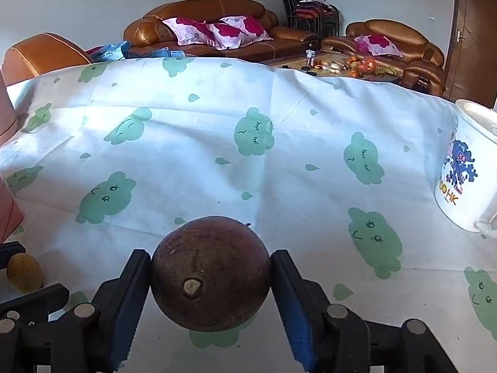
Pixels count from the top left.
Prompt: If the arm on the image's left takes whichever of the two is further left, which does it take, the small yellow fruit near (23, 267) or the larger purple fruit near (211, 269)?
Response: The small yellow fruit.

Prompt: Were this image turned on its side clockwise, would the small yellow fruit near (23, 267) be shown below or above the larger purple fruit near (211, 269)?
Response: Above.

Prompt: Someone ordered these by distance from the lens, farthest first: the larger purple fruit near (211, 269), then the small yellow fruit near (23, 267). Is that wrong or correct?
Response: Wrong.

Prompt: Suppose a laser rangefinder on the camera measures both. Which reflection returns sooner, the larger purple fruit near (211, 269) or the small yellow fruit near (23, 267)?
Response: The larger purple fruit.

